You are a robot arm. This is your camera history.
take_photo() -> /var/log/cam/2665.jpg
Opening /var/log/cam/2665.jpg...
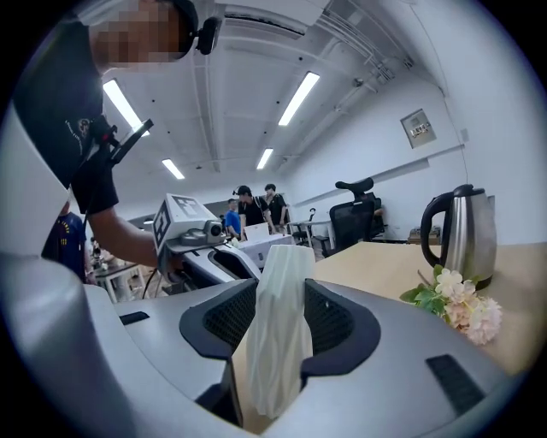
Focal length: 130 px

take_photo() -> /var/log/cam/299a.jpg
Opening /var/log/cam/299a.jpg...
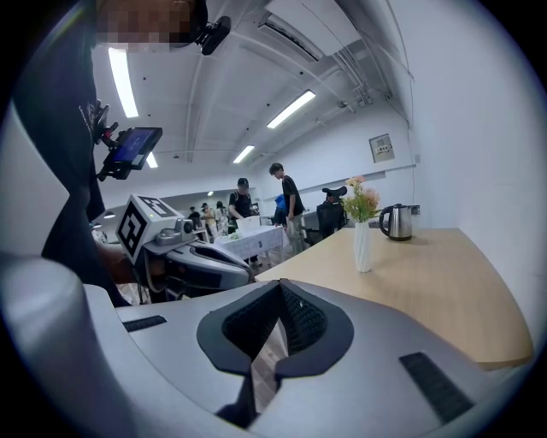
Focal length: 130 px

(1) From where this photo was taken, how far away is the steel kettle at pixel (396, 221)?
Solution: 0.64 metres.
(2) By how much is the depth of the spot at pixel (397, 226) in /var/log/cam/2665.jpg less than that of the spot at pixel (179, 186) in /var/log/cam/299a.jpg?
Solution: 2.06 metres.
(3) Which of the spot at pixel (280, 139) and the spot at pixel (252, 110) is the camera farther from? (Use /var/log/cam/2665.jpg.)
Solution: The spot at pixel (280, 139).
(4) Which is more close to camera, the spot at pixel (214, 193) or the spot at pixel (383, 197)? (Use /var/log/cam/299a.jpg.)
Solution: The spot at pixel (383, 197).
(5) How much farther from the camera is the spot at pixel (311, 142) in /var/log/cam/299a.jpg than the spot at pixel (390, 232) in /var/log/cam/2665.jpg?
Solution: 1.14 metres.
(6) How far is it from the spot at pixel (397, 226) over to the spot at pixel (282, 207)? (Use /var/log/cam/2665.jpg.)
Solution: 2.34 metres.
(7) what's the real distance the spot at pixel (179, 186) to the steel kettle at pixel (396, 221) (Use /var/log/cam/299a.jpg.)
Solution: 5.77 metres.
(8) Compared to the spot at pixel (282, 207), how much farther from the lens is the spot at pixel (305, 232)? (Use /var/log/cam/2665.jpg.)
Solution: 1.25 metres.
